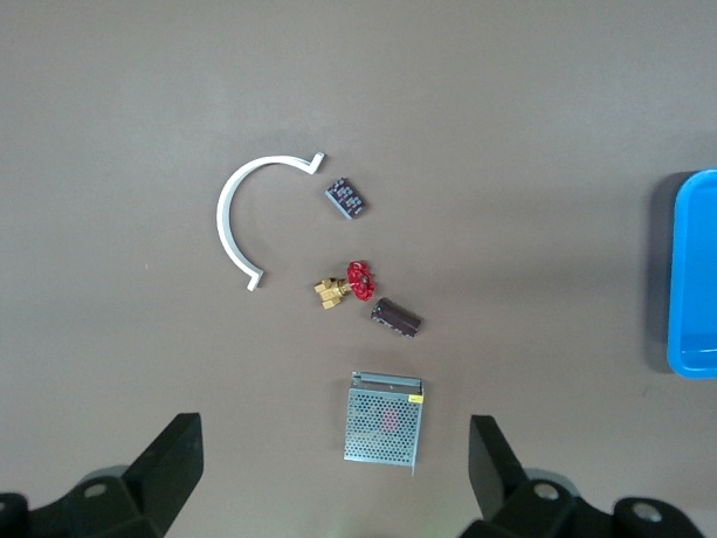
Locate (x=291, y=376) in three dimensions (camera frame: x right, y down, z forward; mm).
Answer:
(-95, 153, 647)

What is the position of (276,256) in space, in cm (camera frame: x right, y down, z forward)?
(-11.0, -1.6, 60.9)

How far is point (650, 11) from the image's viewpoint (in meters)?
0.51

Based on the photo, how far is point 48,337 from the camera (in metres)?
0.66

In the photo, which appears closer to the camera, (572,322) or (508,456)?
(508,456)

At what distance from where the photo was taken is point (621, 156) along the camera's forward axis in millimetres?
548

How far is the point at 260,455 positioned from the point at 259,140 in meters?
0.46

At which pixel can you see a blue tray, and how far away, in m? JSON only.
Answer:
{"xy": [702, 277], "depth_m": 0.569}

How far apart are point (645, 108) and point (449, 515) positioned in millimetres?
617

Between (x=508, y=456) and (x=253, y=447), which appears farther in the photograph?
(x=253, y=447)

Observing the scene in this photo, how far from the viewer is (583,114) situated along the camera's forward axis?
54.1 cm

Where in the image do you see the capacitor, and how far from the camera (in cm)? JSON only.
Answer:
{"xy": [395, 318], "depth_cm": 59.2}

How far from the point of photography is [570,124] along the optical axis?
1.788 ft

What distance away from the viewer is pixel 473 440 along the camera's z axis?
144 mm

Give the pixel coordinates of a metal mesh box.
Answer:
[384, 420]

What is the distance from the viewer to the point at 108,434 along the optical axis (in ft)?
2.26

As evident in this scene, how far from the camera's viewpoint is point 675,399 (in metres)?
0.61

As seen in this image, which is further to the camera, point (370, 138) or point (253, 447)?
point (253, 447)

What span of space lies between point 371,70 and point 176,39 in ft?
0.80

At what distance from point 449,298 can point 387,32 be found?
34.0cm
